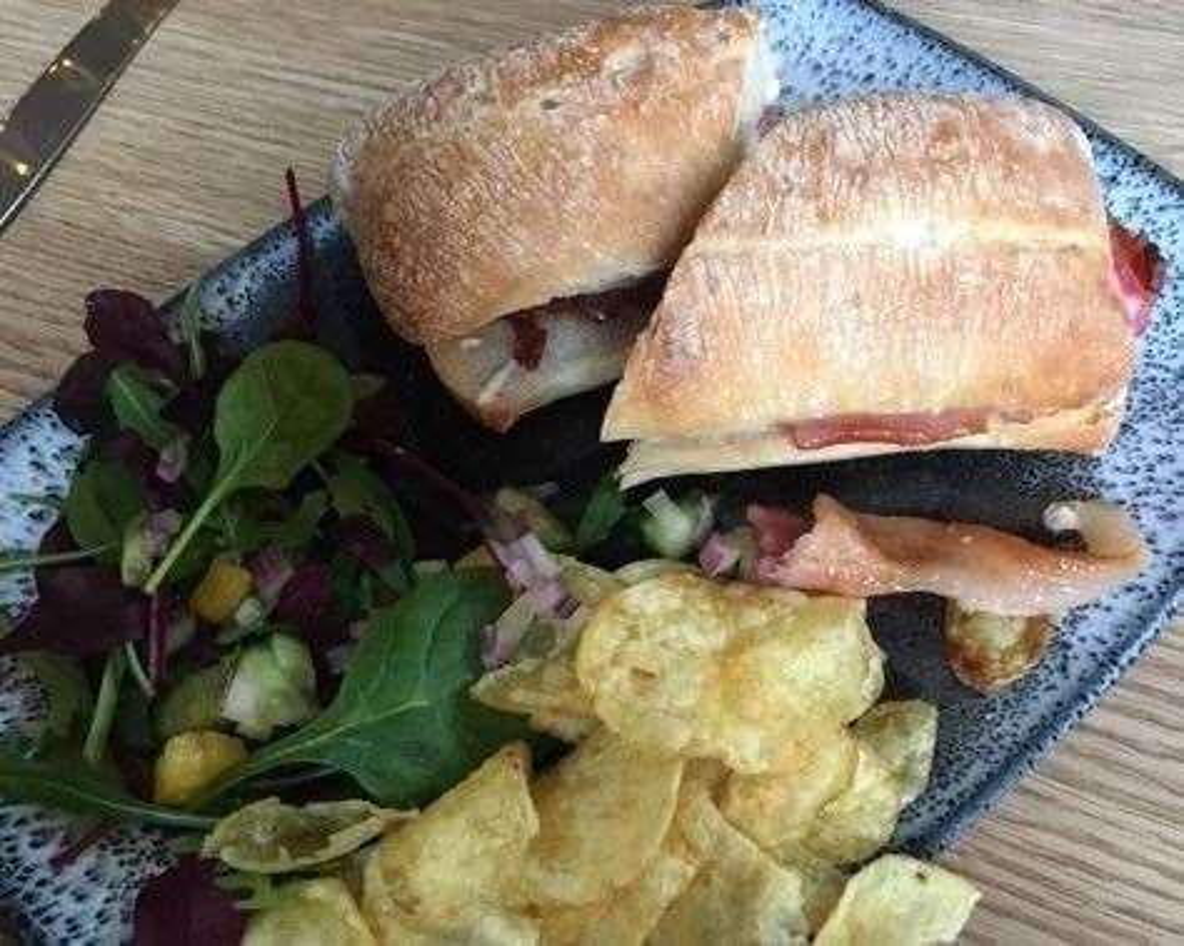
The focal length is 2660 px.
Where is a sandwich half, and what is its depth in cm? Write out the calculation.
Position in the image: (888, 295)
Edges: (618, 385), (1107, 225)
Apparent span = √((1107 - 618)² + (385 - 225)²) = 515 px
Actual span ≈ 10.5 cm
Distance = focal length · actual span / apparent span = 2660 · 10.5 / 515 = 54.2 cm
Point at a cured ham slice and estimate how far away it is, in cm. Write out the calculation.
Position in the image: (957, 557)
Edges: (763, 557), (1142, 562)
Apparent span = √((1142 - 763)² + (562 - 557)²) = 379 px
Actual span ≈ 7.7 cm
Distance = focal length · actual span / apparent span = 2660 · 7.7 / 379 = 54.0 cm
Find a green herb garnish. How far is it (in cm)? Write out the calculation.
Position in the image: (405, 700)
Edges: (216, 797), (505, 590)
Apparent span = √((505 - 216)² + (797 - 590)²) = 355 px
Actual span ≈ 7.2 cm
Distance = focal length · actual span / apparent span = 2660 · 7.2 / 355 = 53.9 cm
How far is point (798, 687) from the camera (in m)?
0.518
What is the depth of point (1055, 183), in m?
0.545
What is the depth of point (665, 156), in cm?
55.7
